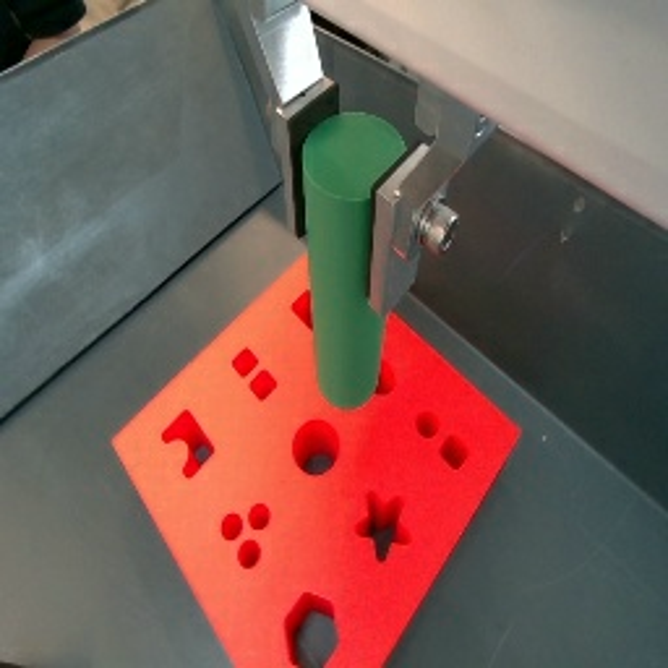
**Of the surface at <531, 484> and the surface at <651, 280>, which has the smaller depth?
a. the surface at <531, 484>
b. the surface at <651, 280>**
b.

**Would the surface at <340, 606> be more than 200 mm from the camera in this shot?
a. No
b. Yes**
b.

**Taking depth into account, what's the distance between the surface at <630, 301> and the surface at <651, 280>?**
17 mm

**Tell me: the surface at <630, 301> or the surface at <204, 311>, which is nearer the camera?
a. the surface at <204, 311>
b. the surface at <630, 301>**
b.

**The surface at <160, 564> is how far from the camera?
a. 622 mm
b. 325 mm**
b.

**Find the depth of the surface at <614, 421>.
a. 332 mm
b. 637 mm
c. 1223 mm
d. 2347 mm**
a.

